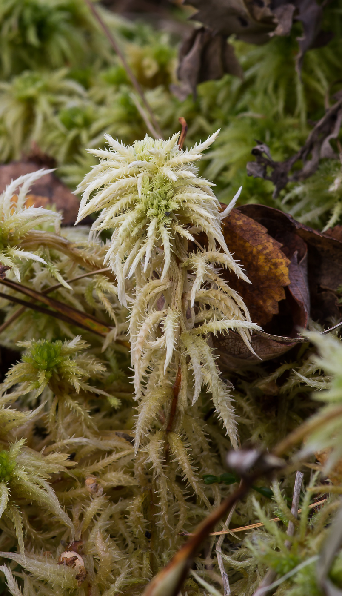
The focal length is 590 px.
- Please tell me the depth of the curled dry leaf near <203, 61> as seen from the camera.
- 12.5 cm.
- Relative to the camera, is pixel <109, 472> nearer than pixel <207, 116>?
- Yes.
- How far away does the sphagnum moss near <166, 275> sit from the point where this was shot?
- 8.1 cm.
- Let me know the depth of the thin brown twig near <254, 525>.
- 8.1 cm.
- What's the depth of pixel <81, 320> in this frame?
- 9.7 cm.
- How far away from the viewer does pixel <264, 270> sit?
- 8.7 cm.
